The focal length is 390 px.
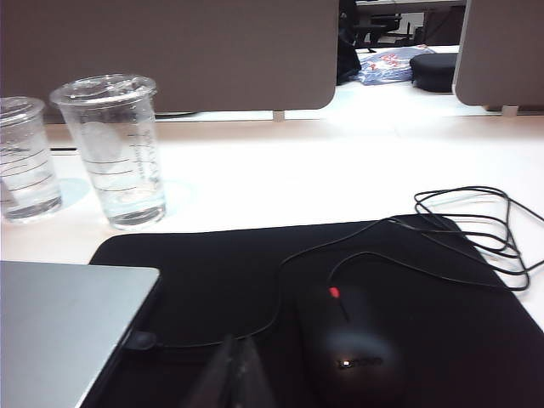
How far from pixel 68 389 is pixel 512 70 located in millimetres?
724

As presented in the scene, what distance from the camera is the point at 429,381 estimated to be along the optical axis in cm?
23.9

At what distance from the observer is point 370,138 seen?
0.61 m

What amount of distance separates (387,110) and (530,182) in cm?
31.6

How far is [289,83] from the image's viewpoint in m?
0.67

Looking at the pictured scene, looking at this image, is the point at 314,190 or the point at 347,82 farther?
the point at 347,82

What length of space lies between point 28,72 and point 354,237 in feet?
2.11

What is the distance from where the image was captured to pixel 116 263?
357mm

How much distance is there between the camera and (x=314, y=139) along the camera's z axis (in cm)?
61.6

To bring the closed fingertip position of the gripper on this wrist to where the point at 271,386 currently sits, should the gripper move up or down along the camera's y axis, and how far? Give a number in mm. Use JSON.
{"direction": "down", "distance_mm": 77}

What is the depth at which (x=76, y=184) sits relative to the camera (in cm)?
51.4

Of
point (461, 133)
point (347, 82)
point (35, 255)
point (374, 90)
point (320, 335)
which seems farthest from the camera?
point (347, 82)

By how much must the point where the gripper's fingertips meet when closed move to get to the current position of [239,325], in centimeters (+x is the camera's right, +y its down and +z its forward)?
(-1.9, 5.3, 18.9)

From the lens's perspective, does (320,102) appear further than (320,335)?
Yes

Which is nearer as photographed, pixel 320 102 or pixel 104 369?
pixel 104 369

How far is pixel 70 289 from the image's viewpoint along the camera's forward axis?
0.30 meters

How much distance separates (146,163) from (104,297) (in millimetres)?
145

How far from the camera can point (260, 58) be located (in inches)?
25.30

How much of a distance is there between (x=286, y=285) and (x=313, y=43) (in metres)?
0.45

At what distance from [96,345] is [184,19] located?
0.53 meters

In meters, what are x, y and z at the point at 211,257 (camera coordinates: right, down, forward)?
(-0.060, 0.050, 0.356)

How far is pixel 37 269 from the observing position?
327mm

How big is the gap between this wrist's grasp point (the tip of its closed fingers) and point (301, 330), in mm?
175

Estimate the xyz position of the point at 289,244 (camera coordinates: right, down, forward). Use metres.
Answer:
(0.012, 0.040, 0.368)

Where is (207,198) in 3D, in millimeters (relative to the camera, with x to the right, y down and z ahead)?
(-83, -5, 464)

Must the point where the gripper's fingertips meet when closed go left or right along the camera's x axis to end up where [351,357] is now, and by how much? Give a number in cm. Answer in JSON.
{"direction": "right", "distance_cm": 5.1}

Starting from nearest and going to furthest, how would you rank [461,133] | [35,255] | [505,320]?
1. [505,320]
2. [35,255]
3. [461,133]
